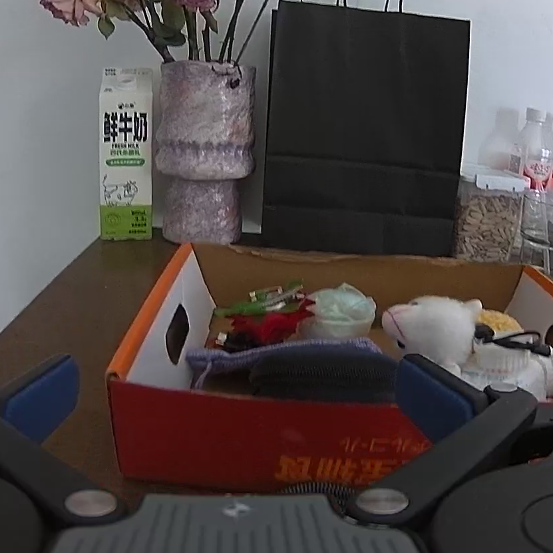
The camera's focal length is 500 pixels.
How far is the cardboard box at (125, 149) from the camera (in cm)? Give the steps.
Actual span: about 23.3 cm
Edges: (125, 239), (126, 69)
Span in the image = sqrt((126 - 125)^2 + (239 - 69)^2) = 170 px
Distance from the camera = focal length * actual span / span in the image = 500 * 23.3 / 170 = 68.5 cm
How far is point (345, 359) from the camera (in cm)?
21.9
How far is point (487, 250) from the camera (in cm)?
63.3
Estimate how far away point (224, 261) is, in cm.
44.8
